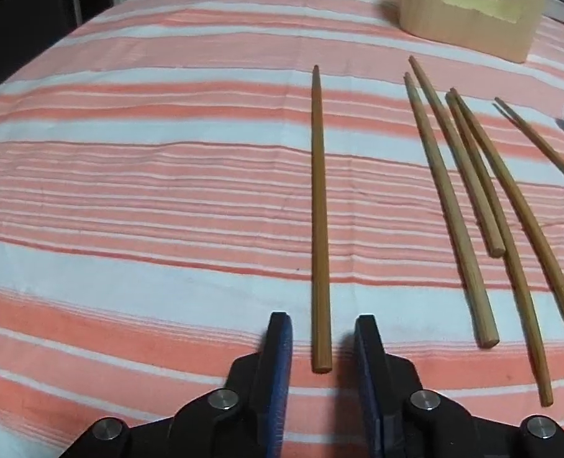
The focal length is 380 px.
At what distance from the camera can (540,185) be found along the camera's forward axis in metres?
0.192

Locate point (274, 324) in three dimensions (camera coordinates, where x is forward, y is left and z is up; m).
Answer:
(0.120, 0.003, -0.030)

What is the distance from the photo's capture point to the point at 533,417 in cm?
6.4

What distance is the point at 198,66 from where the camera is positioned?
27.8 cm

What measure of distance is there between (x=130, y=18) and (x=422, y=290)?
0.440 m

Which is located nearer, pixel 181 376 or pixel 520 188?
pixel 181 376

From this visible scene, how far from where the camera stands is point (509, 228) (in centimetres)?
16.7

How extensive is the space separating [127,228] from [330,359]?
102 mm

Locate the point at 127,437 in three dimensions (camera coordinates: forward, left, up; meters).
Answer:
(0.068, 0.034, -0.044)

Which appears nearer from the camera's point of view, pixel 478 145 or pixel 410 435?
pixel 410 435

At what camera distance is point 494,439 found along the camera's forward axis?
6.6 cm

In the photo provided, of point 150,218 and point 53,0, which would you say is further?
point 53,0

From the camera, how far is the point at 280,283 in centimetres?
14.3

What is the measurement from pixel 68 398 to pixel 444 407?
4.46 inches

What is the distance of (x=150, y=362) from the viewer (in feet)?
0.386

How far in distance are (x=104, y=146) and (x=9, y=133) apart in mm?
97

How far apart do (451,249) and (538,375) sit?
67 millimetres

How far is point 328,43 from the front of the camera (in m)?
0.320

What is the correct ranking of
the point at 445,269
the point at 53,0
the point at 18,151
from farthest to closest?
1. the point at 53,0
2. the point at 18,151
3. the point at 445,269

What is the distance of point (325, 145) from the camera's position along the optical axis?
0.206 m

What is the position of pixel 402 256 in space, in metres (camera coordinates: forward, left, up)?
(0.153, -0.050, -0.011)

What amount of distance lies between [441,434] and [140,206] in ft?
0.497

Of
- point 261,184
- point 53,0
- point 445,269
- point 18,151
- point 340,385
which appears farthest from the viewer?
point 53,0
